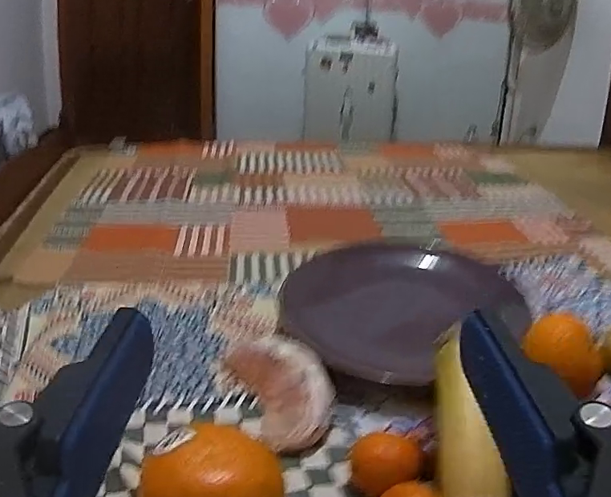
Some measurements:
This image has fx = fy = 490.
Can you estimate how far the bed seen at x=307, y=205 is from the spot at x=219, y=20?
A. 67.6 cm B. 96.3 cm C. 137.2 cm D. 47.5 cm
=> C. 137.2 cm
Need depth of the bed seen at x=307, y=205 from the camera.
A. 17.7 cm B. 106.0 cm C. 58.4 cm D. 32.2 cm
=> B. 106.0 cm
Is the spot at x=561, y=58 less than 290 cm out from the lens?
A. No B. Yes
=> B. Yes
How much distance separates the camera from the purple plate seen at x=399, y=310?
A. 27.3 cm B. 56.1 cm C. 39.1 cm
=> C. 39.1 cm
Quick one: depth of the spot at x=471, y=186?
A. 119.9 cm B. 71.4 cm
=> A. 119.9 cm
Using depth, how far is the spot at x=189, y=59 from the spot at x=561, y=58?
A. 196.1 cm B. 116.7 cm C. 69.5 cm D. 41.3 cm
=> A. 196.1 cm
